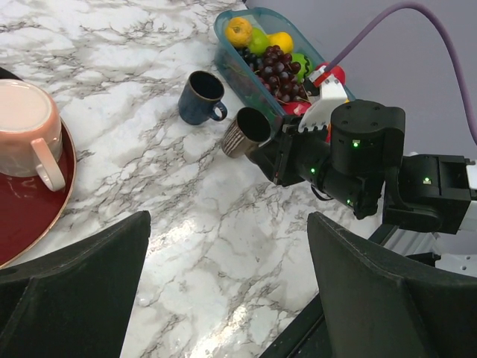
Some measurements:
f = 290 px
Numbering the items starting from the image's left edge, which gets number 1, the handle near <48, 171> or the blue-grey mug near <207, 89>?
the handle

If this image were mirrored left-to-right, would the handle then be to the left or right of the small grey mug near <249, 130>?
right

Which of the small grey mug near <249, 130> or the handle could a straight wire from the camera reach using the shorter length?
the handle

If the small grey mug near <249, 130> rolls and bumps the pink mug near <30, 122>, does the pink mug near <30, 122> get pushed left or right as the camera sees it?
left

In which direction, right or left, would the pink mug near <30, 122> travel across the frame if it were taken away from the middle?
left

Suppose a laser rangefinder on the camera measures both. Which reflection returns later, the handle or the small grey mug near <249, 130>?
the small grey mug

